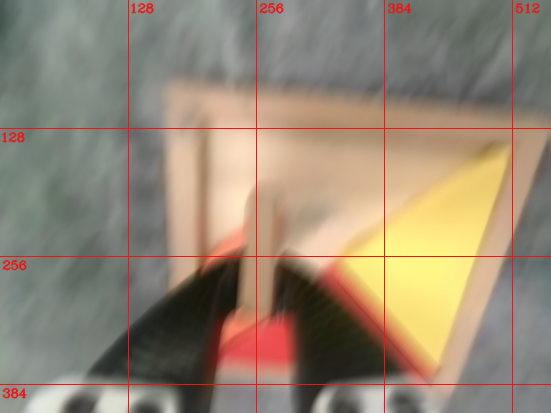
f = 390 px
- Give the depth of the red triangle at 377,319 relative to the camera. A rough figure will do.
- 154 millimeters
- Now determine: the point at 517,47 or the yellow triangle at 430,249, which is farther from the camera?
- the yellow triangle at 430,249
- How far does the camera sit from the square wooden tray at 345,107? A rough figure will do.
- 123 millimeters
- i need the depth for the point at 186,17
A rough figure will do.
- 120 millimeters
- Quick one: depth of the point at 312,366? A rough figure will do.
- 85 millimeters
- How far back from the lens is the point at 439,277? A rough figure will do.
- 146 millimeters
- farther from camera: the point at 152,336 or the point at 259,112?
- the point at 259,112
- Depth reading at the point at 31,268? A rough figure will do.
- 160 millimeters
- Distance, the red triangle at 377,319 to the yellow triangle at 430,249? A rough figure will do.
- 36 millimeters
